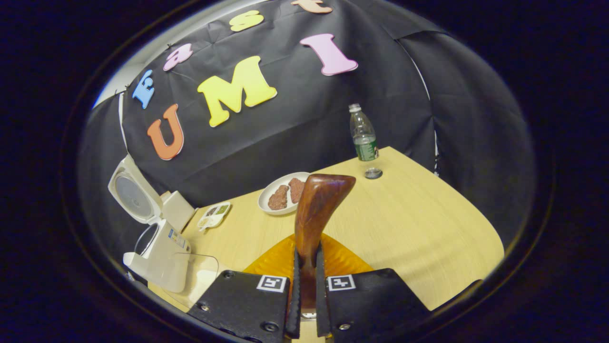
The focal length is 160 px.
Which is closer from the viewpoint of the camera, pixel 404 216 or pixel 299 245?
pixel 299 245

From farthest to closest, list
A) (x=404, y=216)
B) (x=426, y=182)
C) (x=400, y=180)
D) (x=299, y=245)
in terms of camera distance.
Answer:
(x=400, y=180) → (x=426, y=182) → (x=404, y=216) → (x=299, y=245)

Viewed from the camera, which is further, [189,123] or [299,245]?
[189,123]

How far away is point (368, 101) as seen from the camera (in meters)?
0.550

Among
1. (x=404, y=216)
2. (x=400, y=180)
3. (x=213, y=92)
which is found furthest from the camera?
(x=213, y=92)

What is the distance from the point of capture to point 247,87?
1.709ft

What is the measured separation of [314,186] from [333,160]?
615 mm

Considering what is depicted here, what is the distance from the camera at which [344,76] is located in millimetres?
490

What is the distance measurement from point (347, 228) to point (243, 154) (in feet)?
1.816

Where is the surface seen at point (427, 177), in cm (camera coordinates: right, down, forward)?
(31.5, 0.9, 30.1)

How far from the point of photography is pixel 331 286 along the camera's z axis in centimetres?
5.5

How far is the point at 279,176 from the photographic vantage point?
699 mm

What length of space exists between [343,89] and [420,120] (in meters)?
0.435

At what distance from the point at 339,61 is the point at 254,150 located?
1.856 feet

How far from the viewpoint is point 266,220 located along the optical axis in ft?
1.328

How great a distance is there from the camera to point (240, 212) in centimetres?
49.2

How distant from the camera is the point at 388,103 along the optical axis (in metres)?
0.547

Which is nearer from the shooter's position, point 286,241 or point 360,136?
point 286,241

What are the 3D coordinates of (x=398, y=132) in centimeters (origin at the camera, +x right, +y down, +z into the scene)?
(44.5, -22.8, 61.2)

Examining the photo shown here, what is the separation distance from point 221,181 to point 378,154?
697 millimetres

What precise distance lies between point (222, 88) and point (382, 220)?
788 mm

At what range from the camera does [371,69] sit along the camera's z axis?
467 mm

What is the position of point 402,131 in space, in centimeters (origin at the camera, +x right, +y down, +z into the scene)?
(46.9, -23.3, 61.0)
